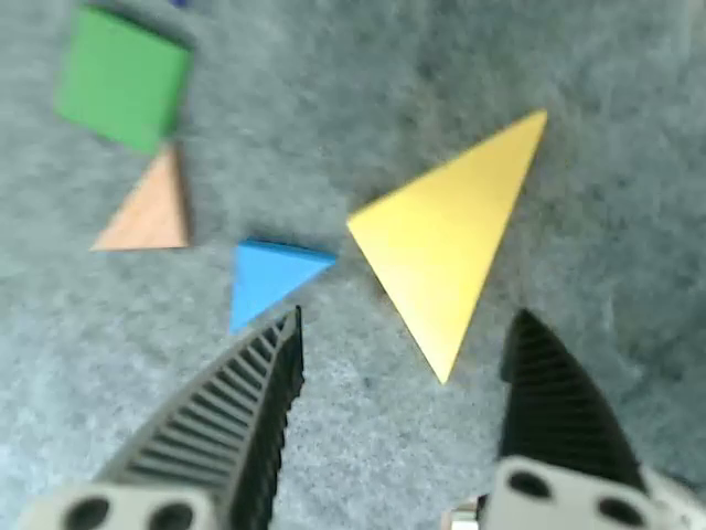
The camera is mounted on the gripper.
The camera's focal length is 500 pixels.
> depth of the tan triangle near (150, 211)
Measure in cm. A rough figure will do.
Roughly 16 cm
> Depth of the green square near (120, 77) from the viewer in cm? A rough figure will do.
Roughly 15 cm
> Distance, the tan triangle near (150, 211) to the blue triangle near (270, 279) in cm? A rough figure will do.
Roughly 4 cm
> am i right that the blue triangle near (270, 279) is further from camera than point (17, 437)
True or false?
False
> What's the depth of the yellow triangle near (453, 232) in this frame in cm? A rough figure will do.
Roughly 16 cm
> Now find how far the green square near (120, 77) is from point (311, 423). Measure in cm. A rough figure will do.
Roughly 13 cm
> Determine whether point (140, 267) is located at a distance greater than 40 cm from the camera. True or false?
False
> How do point (124, 324) and point (576, 182) compare, which is closer to the camera?
Point (576, 182)
